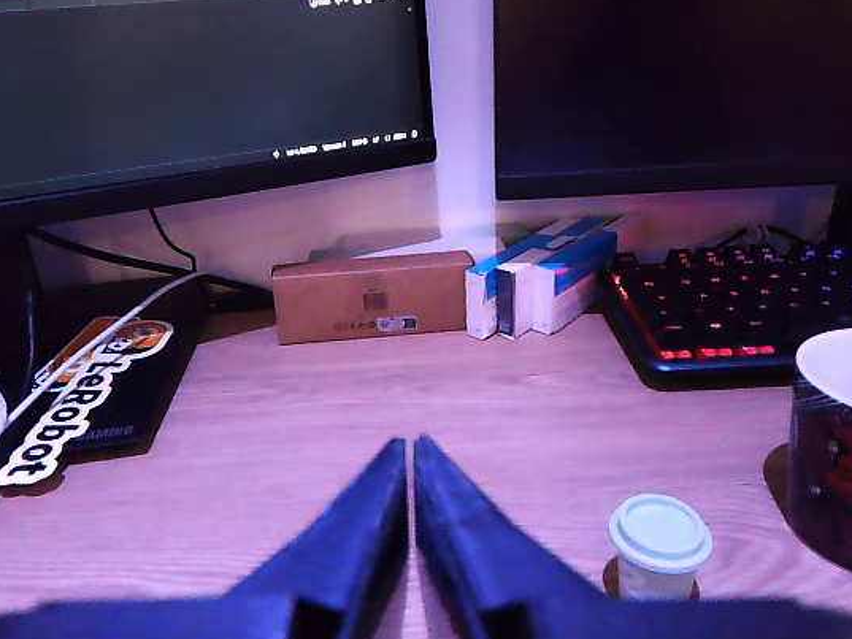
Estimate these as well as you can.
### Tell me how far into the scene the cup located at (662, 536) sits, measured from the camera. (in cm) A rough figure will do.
28 cm.

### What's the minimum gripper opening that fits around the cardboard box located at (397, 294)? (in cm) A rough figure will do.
6 cm.

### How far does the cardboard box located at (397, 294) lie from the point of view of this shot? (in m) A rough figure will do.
0.52 m.

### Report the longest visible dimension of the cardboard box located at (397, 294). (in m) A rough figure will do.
0.14 m.

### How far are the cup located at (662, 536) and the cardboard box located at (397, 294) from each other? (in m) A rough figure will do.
0.27 m.

